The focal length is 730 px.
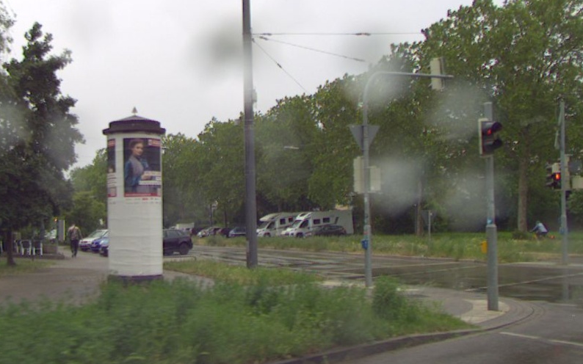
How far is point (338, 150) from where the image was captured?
74.4m

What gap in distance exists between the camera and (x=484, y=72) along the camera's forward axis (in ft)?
166

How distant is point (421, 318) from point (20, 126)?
17.1 meters

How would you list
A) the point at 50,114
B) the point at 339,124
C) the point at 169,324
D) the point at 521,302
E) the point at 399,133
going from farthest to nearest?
the point at 339,124, the point at 399,133, the point at 50,114, the point at 521,302, the point at 169,324

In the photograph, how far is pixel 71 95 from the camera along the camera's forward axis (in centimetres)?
2668

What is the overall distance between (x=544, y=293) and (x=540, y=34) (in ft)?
109

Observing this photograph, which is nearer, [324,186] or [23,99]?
[23,99]

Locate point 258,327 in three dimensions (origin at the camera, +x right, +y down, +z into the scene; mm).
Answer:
(-362, 1483, 7755)

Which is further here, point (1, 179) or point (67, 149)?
point (67, 149)

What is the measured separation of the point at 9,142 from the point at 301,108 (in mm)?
55991

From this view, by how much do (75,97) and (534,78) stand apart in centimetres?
3110

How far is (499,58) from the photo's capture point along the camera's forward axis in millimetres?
52733

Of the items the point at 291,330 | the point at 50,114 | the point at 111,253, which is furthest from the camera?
the point at 50,114

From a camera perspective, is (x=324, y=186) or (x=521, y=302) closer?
(x=521, y=302)

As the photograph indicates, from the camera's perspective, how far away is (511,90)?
48825 mm

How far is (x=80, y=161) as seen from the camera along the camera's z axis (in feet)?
85.6

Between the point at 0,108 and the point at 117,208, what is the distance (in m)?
9.31

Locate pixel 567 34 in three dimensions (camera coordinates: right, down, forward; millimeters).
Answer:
(16568, -8673, 50198)

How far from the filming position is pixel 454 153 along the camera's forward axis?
5439 centimetres

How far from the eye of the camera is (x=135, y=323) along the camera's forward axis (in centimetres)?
686

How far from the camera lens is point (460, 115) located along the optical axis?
54.8 m

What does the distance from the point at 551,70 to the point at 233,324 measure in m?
44.2

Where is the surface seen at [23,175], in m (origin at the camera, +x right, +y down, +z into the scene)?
(-9.25, -0.25, 24.14)
